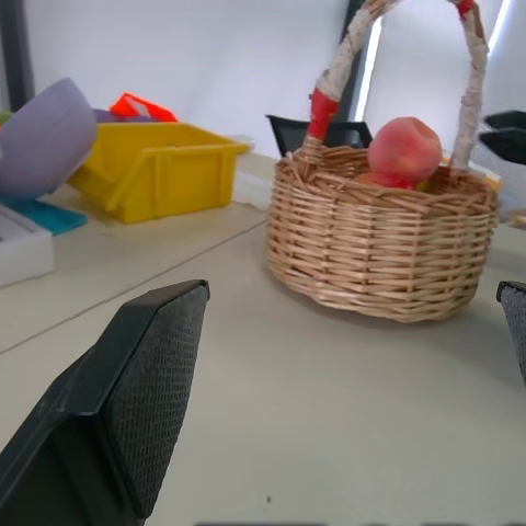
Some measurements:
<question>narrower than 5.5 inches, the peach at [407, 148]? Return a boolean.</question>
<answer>true</answer>
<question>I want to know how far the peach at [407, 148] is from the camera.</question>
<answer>It's about 15.0 inches away.</answer>
